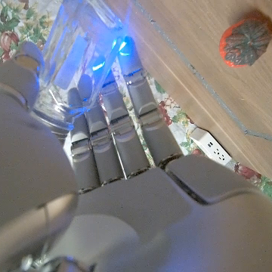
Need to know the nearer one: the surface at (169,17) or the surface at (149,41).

surface at (169,17)

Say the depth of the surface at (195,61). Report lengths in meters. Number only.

0.337

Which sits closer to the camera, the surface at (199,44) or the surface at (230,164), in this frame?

surface at (199,44)

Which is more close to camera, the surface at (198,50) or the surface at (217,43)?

surface at (217,43)

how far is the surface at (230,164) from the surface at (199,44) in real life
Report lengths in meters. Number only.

0.555

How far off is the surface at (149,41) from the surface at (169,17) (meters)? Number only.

0.124

